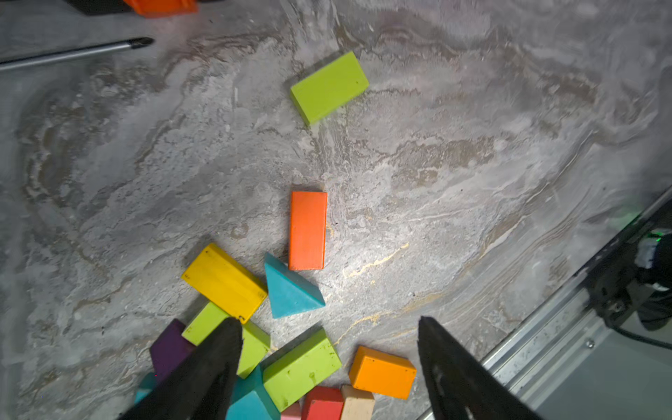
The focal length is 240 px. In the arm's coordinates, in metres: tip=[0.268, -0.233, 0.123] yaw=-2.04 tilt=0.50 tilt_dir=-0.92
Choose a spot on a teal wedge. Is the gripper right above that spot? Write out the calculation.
Teal wedge: pixel (291, 290)
Spot straight below the gripper: (303, 263)
Offset right in the image ≈ -0.010 m
Offset up in the image ≈ -0.015 m
Image right, in the arm's axes = (cos(yaw), sin(yaw)) = (cos(-2.04), sin(-2.04)) = (-0.452, -0.892)
Image up, in the arm's axes = (-sin(yaw), cos(yaw)) = (0.892, -0.452)
Move = offset right · image right + offset up · image up = -0.010 · (-0.452, -0.892) + (-0.015) · (0.892, -0.452) = (-0.009, 0.016) m
Goal = tip + move = (0.268, -0.233) + (-0.009, 0.016) = (0.259, -0.217) m
Length of the move = √((-0.009)² + 0.016²) = 0.018 m
Lined up (within 0.02 m)? 0.018 < 0.02, so yes
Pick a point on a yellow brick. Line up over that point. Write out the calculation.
Yellow brick: pixel (224, 282)
Spot straight below the gripper: (303, 263)
Offset right in the image ≈ -0.059 m
Offset up in the image ≈ -0.011 m
Image right, in the arm's axes = (cos(yaw), sin(yaw)) = (cos(-2.04), sin(-2.04)) = (-0.452, -0.892)
Image up, in the arm's axes = (-sin(yaw), cos(yaw)) = (0.892, -0.452)
Move = offset right · image right + offset up · image up = -0.059 · (-0.452, -0.892) + (-0.011) · (0.892, -0.452) = (0.017, 0.058) m
Goal = tip + move = (0.268, -0.233) + (0.017, 0.058) = (0.285, -0.175) m
Length of the move = √(0.017² + 0.058²) = 0.060 m
Lined up to begin with (within 0.02 m)? 0.060 ≥ 0.02, so no
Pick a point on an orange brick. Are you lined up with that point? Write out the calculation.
Orange brick: pixel (307, 231)
Spot straight below the gripper: (303, 263)
Offset right in the image ≈ 0.003 m
Offset up in the image ≈ 0.024 m
Image right, in the arm's axes = (cos(yaw), sin(yaw)) = (cos(-2.04), sin(-2.04)) = (-0.452, -0.892)
Image up, in the arm's axes = (-sin(yaw), cos(yaw)) = (0.892, -0.452)
Move = offset right · image right + offset up · image up = 0.003 · (-0.452, -0.892) + 0.024 · (0.892, -0.452) = (0.020, -0.014) m
Goal = tip + move = (0.268, -0.233) + (0.020, -0.014) = (0.288, -0.247) m
Length of the move = √(0.020² + (-0.014)²) = 0.024 m
Lined up (within 0.02 m)? 0.024 ≥ 0.02, so no
